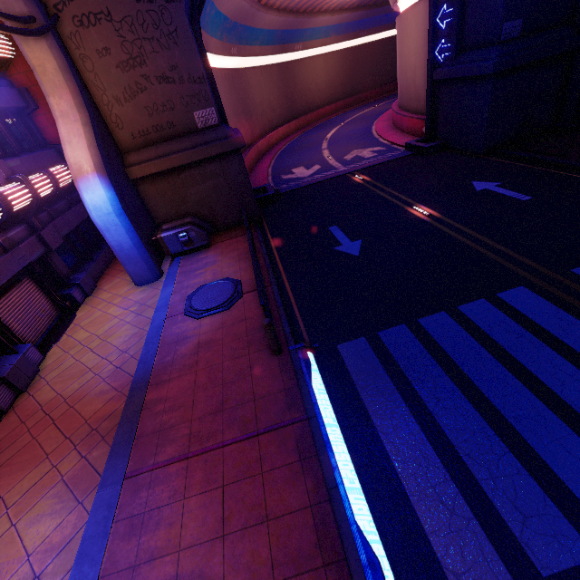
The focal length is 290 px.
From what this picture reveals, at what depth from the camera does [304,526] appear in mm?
4289

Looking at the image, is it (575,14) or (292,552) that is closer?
(292,552)

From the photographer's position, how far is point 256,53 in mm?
30312

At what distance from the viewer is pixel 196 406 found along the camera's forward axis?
6492mm

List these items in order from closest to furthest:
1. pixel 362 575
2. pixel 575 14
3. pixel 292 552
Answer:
pixel 362 575 < pixel 292 552 < pixel 575 14

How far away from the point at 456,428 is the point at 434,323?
103 inches

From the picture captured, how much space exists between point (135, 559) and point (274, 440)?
104 inches

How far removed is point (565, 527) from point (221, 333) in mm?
7408

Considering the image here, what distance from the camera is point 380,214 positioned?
12.7 m

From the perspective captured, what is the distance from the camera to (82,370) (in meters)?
8.45

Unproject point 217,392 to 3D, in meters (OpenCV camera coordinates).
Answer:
(-1.68, 2.36, 6.66)

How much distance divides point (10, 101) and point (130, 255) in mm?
7782

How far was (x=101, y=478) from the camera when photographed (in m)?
5.61

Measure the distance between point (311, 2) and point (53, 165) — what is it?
113 ft

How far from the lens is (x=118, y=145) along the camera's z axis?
41.2 ft

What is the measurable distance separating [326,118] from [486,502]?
157 ft

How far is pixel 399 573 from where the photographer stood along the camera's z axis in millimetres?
3822

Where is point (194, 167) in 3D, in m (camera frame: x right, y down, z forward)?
(-4.35, -5.59, 13.20)

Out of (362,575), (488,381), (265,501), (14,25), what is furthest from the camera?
(14,25)

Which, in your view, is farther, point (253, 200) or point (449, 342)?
point (253, 200)

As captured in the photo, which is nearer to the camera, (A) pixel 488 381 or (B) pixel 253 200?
(A) pixel 488 381

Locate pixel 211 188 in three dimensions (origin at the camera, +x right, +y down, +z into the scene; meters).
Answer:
(-3.74, -4.86, 13.82)

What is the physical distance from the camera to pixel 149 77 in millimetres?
11570
